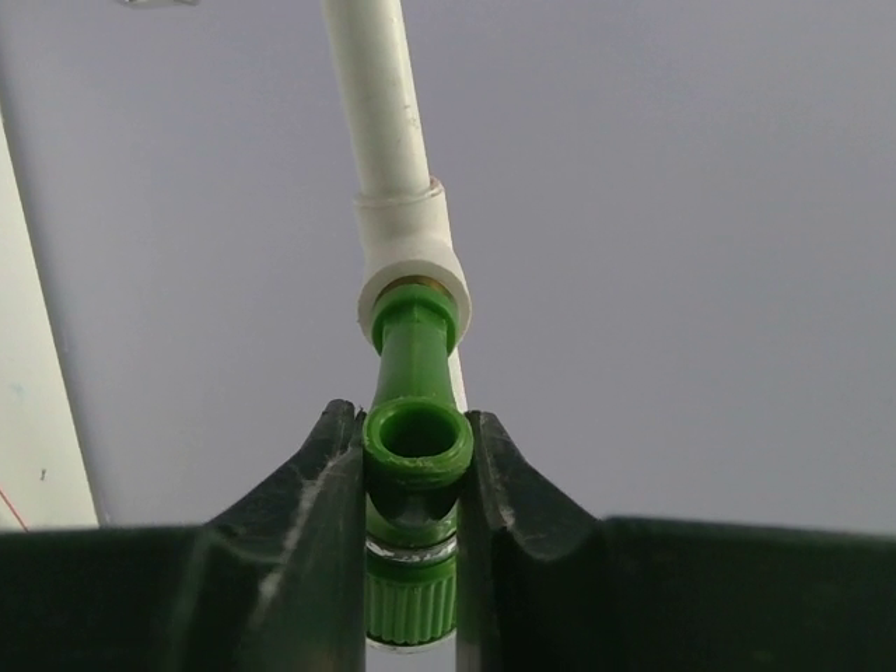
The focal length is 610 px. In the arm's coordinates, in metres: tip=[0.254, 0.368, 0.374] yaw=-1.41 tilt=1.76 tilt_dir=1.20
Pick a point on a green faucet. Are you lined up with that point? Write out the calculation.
Green faucet: pixel (413, 350)
Spot straight below the gripper: (416, 407)
Offset right in the image ≈ -0.016 m
Offset up in the image ≈ 0.014 m
Image right, in the arm's axes = (cos(yaw), sin(yaw)) = (cos(-1.41), sin(-1.41)) = (0.160, -0.987)
Image up, in the arm's axes = (-sin(yaw), cos(yaw)) = (0.987, 0.160)
Move = offset right × image right + offset up × image up = -0.016 × (0.160, -0.987) + 0.014 × (0.987, 0.160) = (0.011, 0.018) m
Goal = tip + move = (0.254, 0.368) + (0.011, 0.018) = (0.265, 0.386) m
Distance to move = √(0.011² + 0.018²) = 0.021 m
Lined up (within 0.02 m)? 0.021 ≥ 0.02, so no
